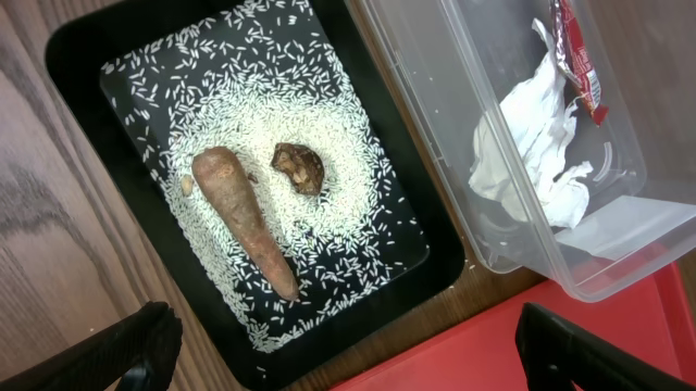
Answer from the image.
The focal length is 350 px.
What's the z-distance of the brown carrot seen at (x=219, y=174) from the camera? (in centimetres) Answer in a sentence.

The estimated depth of the brown carrot seen at (x=219, y=174) from the camera is 23 centimeters.

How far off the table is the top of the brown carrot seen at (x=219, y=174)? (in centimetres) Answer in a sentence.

The top of the brown carrot seen at (x=219, y=174) is 3 centimeters above the table.

